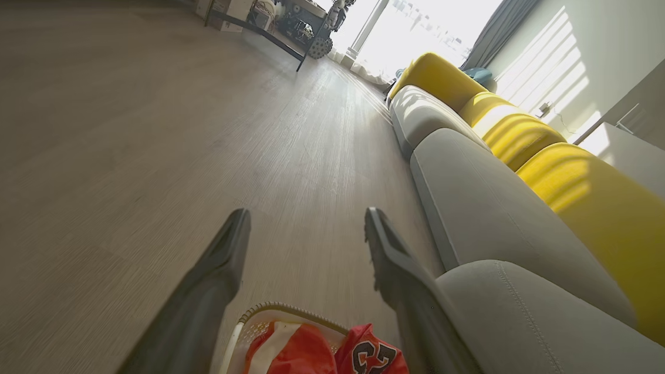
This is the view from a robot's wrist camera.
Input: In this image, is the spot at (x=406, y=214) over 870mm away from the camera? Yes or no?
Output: yes
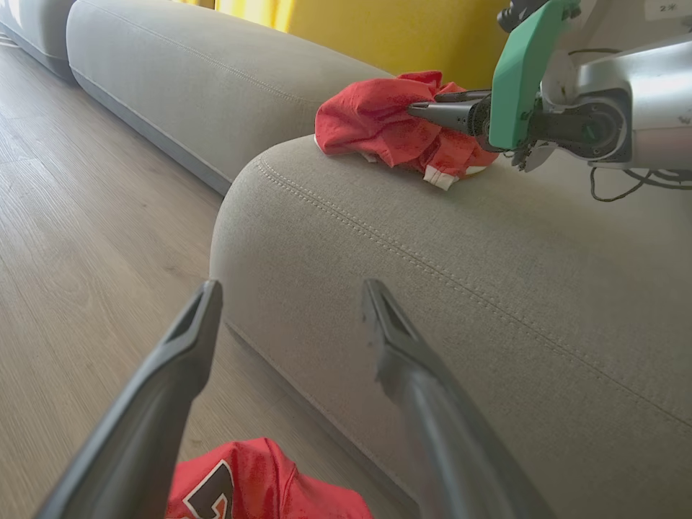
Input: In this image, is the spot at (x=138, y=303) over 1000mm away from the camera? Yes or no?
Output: no
